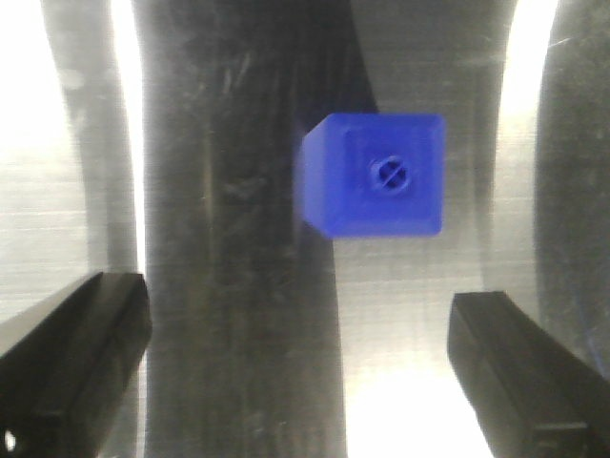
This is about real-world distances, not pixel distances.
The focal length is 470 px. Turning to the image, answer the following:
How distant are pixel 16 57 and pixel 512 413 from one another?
0.23 metres

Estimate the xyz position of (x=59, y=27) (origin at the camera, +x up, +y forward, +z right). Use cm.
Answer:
(8.4, 21.7, -10.8)

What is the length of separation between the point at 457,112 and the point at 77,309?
0.21m

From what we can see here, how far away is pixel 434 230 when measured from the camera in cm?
16.9

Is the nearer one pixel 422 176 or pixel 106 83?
pixel 422 176

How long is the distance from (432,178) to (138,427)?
0.592ft

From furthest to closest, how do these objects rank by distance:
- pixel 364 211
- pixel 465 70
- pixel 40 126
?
pixel 465 70 → pixel 40 126 → pixel 364 211

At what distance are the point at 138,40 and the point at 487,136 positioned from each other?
0.587 ft

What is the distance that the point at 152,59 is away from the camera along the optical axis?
222mm

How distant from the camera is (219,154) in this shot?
22.7 centimetres

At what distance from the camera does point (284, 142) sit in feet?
0.76

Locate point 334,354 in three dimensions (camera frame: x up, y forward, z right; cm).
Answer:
(-7.3, 23.6, 2.0)

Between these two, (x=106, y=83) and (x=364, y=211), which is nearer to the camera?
(x=364, y=211)

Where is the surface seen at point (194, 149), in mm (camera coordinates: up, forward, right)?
(29, 225, -47)

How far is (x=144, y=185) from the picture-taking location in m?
0.22

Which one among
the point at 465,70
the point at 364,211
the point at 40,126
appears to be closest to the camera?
the point at 364,211

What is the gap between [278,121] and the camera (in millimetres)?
230

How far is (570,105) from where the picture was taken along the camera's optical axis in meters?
0.25

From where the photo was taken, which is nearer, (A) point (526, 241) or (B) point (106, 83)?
(B) point (106, 83)

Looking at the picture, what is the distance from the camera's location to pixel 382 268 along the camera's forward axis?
236mm

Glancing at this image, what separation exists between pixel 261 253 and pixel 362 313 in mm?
58

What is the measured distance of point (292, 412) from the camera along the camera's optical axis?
0.24 meters

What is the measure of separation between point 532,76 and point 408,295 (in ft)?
0.43
